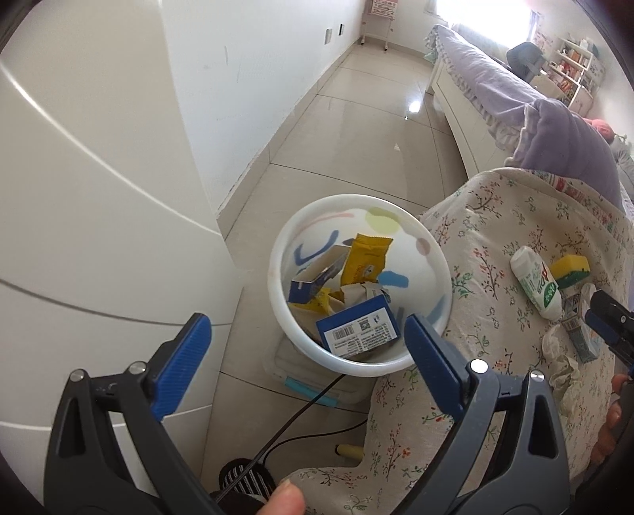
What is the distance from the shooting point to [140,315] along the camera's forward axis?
17.2 cm

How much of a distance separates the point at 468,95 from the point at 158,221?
99.7 cm

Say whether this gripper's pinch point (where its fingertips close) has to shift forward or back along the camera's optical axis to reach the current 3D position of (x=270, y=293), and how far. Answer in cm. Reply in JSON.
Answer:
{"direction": "forward", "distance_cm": 7.3}

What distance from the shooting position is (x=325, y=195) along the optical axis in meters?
0.679

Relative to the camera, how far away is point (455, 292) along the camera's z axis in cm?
21.3

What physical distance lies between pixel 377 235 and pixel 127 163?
0.272 metres

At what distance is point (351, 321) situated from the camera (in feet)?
0.915

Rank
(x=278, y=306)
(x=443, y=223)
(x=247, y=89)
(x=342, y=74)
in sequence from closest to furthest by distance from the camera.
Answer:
(x=278, y=306) → (x=443, y=223) → (x=247, y=89) → (x=342, y=74)

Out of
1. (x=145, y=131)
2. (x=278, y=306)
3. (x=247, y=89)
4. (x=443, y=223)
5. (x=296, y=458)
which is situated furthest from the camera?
(x=247, y=89)

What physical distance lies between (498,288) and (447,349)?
0.207 meters

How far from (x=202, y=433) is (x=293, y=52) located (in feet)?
3.349

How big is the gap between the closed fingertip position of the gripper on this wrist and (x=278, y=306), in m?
0.072

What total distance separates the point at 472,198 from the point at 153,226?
1.190ft

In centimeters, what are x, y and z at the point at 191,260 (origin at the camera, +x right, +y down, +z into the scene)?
(-13.5, 1.3, 26.2)

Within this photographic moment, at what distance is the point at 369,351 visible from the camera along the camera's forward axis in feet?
0.897

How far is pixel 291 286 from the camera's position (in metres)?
0.290

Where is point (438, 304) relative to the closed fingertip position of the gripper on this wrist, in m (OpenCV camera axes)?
(0.136, 0.023, 0.092)

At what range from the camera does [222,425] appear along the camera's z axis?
1.214ft

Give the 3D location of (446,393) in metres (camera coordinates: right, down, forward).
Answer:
(0.047, 0.049, 0.062)

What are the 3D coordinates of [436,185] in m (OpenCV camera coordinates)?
(0.459, -0.224, 0.755)

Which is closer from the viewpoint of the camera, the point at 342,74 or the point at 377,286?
the point at 377,286

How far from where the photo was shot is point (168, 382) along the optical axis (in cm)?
6.3

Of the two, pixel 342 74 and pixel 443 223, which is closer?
pixel 443 223

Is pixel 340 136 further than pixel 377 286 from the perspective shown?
Yes

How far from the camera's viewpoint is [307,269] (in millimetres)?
302

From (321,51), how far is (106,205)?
1.173 meters

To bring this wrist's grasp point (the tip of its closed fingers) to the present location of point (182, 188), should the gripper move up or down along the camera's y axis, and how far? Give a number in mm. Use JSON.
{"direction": "up", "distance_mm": 95}
